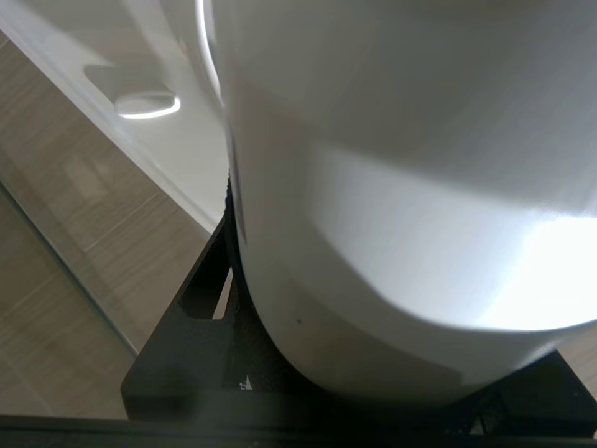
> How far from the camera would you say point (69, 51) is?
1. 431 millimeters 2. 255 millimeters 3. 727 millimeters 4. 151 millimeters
2.
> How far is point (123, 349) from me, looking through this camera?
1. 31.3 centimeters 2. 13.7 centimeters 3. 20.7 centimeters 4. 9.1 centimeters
1.
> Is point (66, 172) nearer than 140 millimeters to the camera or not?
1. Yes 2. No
2.
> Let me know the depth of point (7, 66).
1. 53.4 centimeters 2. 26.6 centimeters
2.
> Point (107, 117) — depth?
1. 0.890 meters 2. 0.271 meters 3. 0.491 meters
2.
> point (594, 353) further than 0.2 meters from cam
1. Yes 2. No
1.
